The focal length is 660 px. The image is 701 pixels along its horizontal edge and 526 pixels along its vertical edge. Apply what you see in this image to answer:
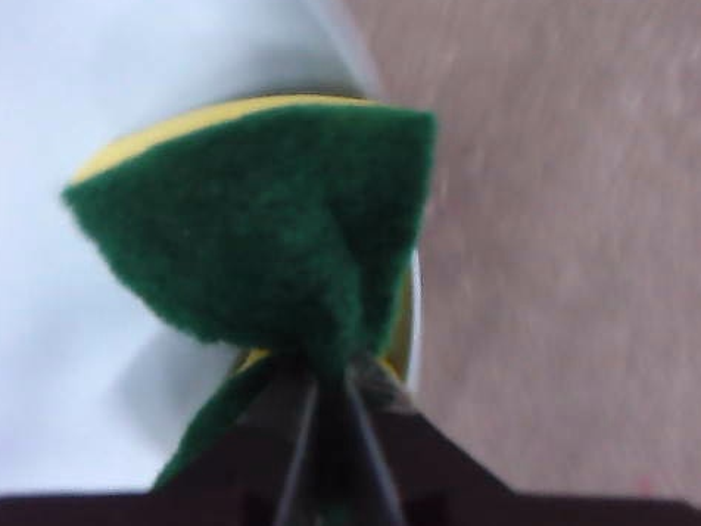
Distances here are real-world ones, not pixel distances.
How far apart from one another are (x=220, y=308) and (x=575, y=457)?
0.708 feet

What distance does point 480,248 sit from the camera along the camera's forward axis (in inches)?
11.46

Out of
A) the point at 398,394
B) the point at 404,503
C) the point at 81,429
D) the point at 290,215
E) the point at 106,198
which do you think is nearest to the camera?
the point at 404,503

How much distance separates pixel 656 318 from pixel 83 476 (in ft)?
0.838

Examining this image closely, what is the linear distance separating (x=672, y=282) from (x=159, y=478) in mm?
273

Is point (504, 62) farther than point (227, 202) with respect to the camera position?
Yes

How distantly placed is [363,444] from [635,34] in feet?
0.983

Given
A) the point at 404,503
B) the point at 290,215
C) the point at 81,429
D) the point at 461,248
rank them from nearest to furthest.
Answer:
the point at 404,503
the point at 290,215
the point at 81,429
the point at 461,248

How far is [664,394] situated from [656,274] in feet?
0.182

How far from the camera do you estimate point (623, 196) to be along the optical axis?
0.316 m

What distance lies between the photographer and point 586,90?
0.313 meters

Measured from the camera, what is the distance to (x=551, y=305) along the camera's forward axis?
0.300 meters

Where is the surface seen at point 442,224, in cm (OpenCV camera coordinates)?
(4.0, -1.7, 28.6)

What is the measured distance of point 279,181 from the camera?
0.138 meters

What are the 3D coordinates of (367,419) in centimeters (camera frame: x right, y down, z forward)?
(0.2, 2.3, 10.0)

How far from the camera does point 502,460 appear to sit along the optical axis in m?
0.288

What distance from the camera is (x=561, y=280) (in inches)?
11.92

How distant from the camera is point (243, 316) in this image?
13.9 centimetres

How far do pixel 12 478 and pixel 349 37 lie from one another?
21.0 cm

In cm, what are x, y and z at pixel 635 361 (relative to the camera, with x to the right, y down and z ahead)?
(13.1, 4.5, 31.3)

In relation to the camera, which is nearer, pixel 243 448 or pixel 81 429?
pixel 243 448

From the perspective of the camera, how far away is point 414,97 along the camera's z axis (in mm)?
285

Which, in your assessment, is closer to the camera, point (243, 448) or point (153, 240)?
point (243, 448)
